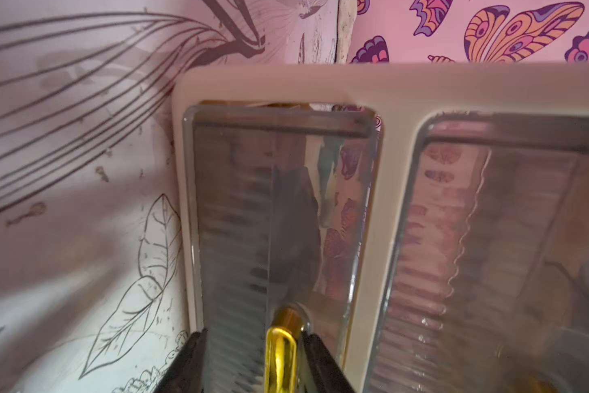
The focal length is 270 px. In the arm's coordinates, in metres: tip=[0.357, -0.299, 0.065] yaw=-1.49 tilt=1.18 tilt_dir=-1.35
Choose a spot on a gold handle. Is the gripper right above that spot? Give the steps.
Gold handle: at (280, 376)
Going straight down, the gripper lands at: (138, 306)
Gap right in the image ≈ 0.009 m
Gap up in the image ≈ -0.019 m
Image right, in the arm's axes = (cos(yaw), sin(yaw)) = (cos(-1.49), sin(-1.49)) = (0.081, -0.997)
Image up, in the arm's axes = (-sin(yaw), cos(yaw)) = (0.997, 0.081)
Move = gap right × image right + gap up × image up = 0.009 × (0.081, -0.997) + (-0.019) × (0.997, 0.081) = (-0.018, -0.011) m
Target = tip + move = (0.357, -0.299) + (-0.018, -0.011) = (0.339, -0.310) m
Distance to move = √((-0.018)² + (-0.011)²) = 0.021 m
Lined up (within 0.02 m)? 0.021 ≥ 0.02, so no
